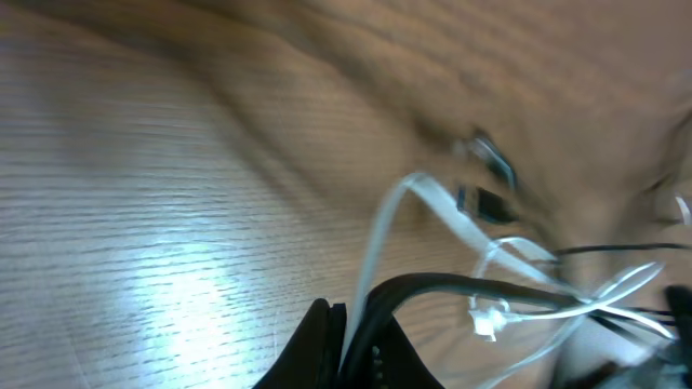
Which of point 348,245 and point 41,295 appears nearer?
point 41,295

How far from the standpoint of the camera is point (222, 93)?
143 millimetres

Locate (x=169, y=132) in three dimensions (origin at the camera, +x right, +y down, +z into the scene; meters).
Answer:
(-0.071, -0.025, 0.138)

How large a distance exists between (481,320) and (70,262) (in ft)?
0.988

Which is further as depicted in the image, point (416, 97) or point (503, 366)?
point (503, 366)

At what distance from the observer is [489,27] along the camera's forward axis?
207 millimetres

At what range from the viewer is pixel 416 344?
10.79 inches

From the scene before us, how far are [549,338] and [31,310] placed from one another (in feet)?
1.483

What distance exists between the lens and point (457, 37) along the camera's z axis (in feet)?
0.646

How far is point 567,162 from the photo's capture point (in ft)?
0.987

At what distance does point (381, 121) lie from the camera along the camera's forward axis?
18.9cm

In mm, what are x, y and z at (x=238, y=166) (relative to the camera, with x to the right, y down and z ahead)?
(-49, -13, 157)

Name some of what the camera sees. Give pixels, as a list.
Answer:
- black cords [465, 285]
- white cord [377, 238]

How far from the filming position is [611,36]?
0.274 metres

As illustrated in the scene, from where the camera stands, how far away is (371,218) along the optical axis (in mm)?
207

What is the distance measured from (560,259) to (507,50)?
23.8 cm

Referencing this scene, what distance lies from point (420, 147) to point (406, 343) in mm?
155
